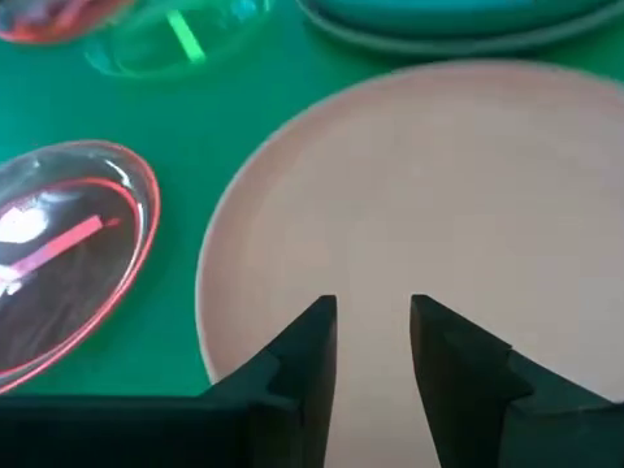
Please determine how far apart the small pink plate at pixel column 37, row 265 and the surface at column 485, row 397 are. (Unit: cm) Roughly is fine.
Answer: 23 centimetres
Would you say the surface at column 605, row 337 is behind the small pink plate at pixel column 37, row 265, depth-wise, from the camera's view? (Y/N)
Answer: N
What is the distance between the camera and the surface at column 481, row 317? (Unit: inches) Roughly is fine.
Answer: 6 inches
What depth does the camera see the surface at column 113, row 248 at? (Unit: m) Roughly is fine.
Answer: 0.21 metres
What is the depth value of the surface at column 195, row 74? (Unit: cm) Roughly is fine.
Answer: 30 centimetres
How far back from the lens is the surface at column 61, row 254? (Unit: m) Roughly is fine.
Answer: 0.22 metres
